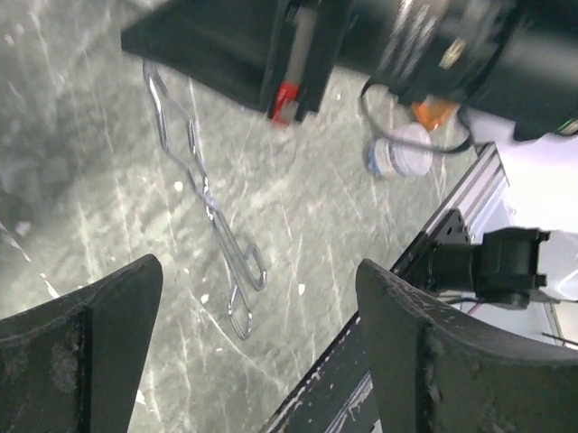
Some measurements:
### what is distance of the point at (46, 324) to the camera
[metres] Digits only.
0.081

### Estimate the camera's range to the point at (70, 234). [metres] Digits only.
0.259

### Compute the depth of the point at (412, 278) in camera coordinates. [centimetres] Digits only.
49.7

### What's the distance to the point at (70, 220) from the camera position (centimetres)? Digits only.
25.9

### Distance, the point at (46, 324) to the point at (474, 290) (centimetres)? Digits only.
48.1

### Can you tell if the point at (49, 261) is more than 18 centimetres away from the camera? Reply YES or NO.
YES

